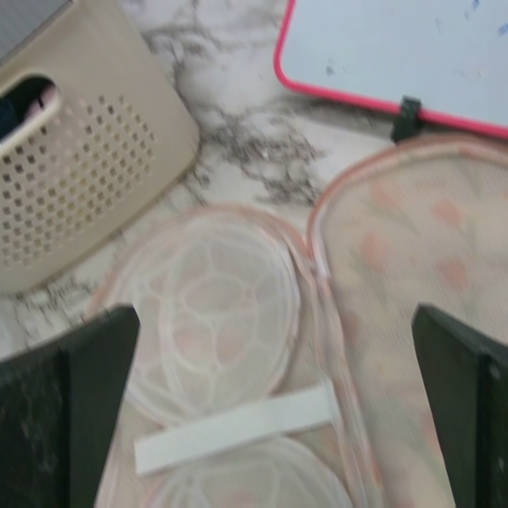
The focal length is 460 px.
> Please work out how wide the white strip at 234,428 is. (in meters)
0.023 meters
